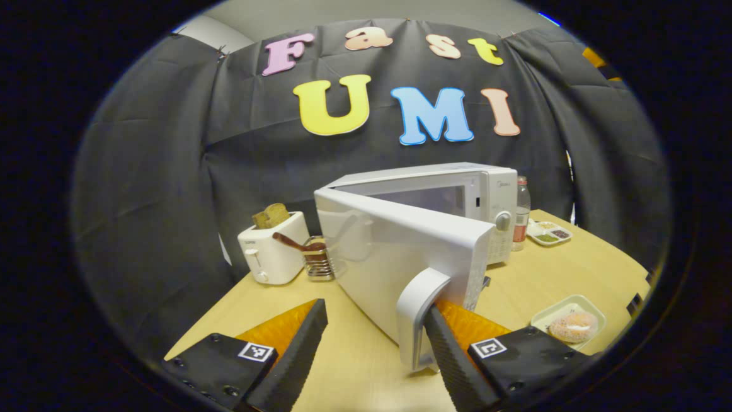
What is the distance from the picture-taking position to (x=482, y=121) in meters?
0.774

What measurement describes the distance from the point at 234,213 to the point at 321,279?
58.4 centimetres

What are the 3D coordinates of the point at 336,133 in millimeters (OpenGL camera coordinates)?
(-122, 341, -784)

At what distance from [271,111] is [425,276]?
0.934 m

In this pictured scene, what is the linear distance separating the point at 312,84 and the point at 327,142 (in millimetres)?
348

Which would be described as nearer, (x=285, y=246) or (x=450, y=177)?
(x=450, y=177)

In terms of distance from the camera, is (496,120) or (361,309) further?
(496,120)

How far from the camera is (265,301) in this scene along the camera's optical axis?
40.5 cm

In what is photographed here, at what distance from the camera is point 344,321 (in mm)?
334

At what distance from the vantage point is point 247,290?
45.1cm

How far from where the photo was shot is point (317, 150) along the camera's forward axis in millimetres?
784

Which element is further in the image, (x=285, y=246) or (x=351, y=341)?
(x=285, y=246)

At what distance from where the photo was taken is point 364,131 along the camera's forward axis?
791 millimetres

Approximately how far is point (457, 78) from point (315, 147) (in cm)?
81.3

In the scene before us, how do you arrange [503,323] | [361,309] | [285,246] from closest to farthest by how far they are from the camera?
[503,323] < [361,309] < [285,246]

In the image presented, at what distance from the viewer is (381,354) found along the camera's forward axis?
23.8 centimetres

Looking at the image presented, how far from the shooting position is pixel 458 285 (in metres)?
0.117

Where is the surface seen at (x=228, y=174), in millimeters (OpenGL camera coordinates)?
(-619, 162, -744)

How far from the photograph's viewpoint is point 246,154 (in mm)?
745

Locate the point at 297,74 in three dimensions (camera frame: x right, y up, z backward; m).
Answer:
(-0.336, 0.722, -0.735)

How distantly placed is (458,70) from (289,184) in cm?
105.9

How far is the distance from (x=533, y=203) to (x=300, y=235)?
1119mm

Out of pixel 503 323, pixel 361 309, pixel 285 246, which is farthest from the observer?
pixel 285 246
